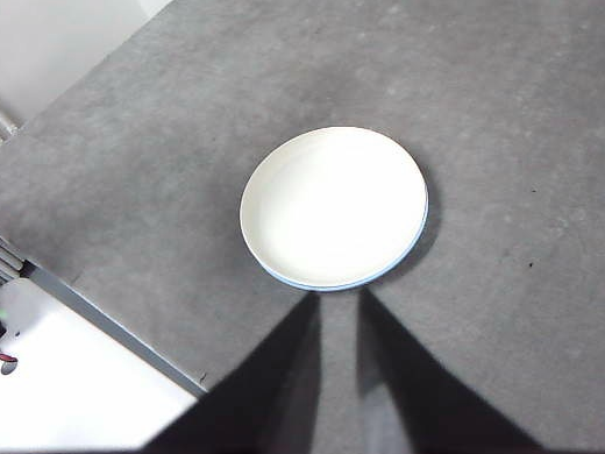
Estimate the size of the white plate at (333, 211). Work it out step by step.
True size: about 20.0 cm
Edges: (251, 250), (417, 166)
Apparent size = sqrt((417 - 251)^2 + (250 - 166)^2) = 186 px
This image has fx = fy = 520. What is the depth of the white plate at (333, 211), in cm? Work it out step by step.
Distance from the camera = focal length * true size / apparent size = 520 * 20.0 / 186 = 55.9 cm
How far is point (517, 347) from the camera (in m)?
0.456
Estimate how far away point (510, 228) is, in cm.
52.6
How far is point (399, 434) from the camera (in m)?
0.077
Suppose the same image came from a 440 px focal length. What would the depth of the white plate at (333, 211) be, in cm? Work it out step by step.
Distance from the camera = focal length * true size / apparent size = 440 * 20.0 / 186 = 47.3 cm
